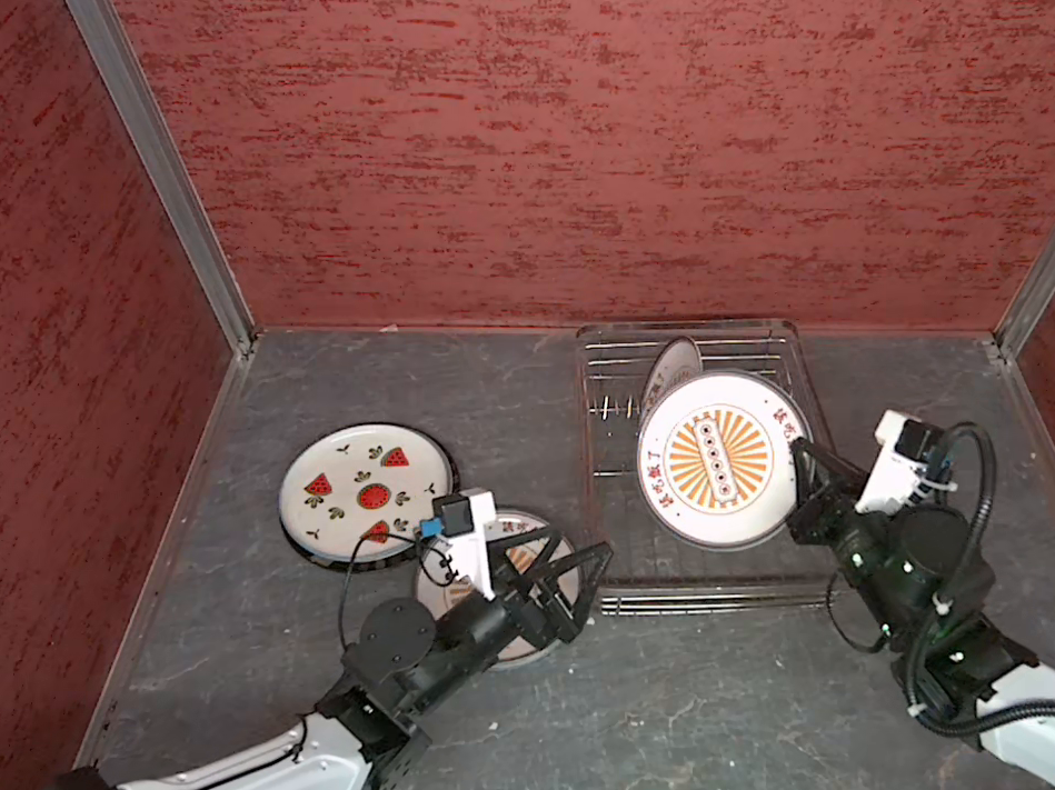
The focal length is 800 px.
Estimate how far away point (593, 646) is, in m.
0.925
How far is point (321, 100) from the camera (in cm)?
98.6
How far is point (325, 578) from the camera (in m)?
0.963
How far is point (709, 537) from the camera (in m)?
0.802
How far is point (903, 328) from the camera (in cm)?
129.0
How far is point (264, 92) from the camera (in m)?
0.982
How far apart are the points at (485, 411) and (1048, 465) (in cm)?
81.7
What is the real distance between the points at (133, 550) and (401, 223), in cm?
54.4
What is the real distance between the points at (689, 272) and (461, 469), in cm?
44.5
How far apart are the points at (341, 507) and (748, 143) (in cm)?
68.9
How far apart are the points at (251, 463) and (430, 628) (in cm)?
59.5
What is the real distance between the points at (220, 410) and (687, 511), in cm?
77.3
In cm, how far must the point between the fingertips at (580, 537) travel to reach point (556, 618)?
10.3
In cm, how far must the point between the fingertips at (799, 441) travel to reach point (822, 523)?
10.4
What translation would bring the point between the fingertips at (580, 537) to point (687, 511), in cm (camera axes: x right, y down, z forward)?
10.8, -1.5, 7.2
